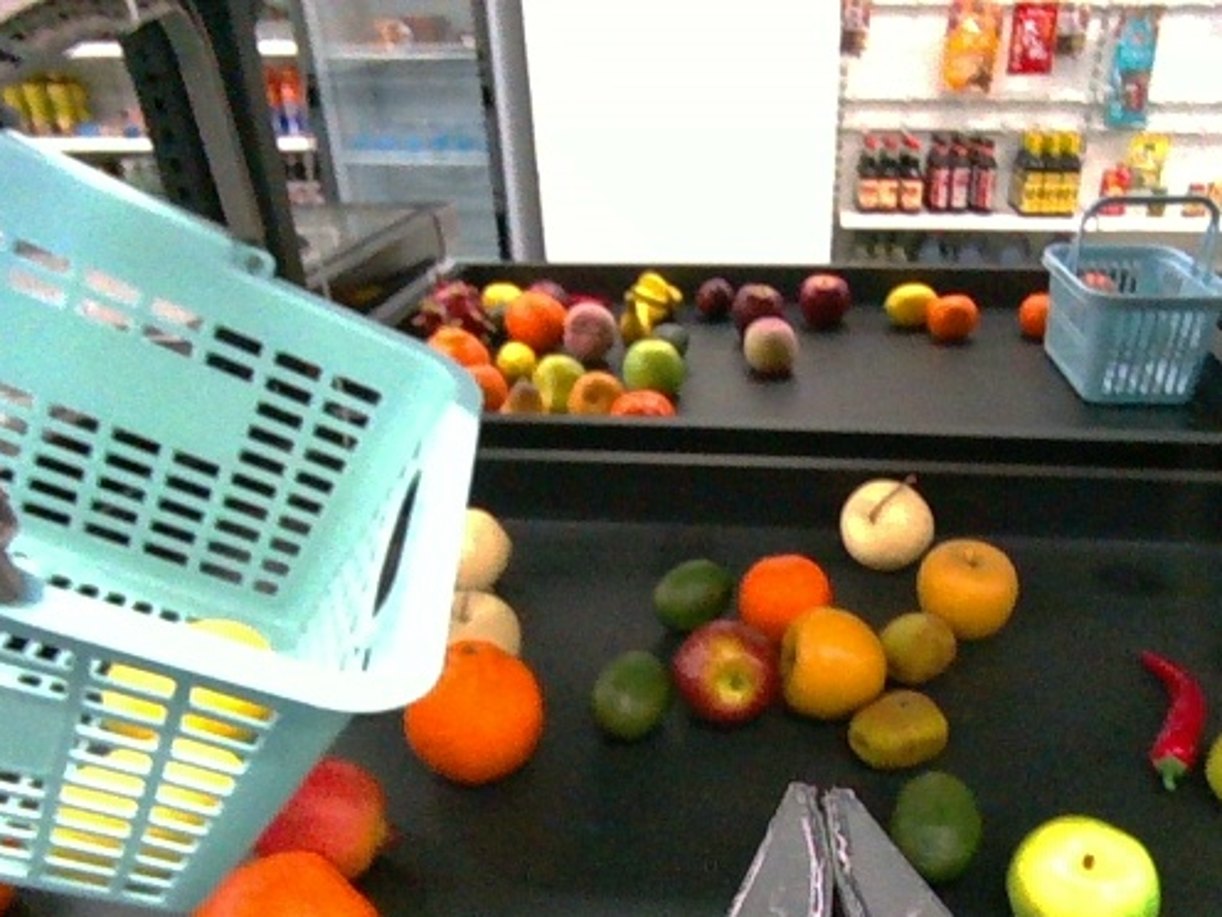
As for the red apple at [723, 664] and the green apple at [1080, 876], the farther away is the red apple.
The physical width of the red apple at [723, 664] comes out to 3.1 inches.
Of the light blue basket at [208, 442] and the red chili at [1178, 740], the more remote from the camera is the red chili.
